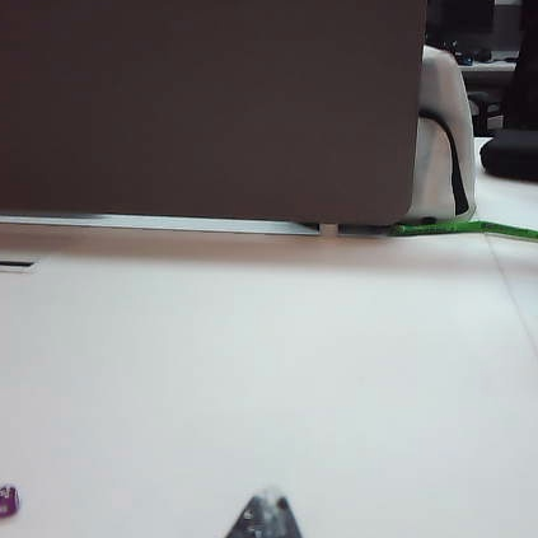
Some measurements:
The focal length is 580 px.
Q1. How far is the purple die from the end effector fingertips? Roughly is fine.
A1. Measured at the fingertips, my distance to the purple die is 29cm.

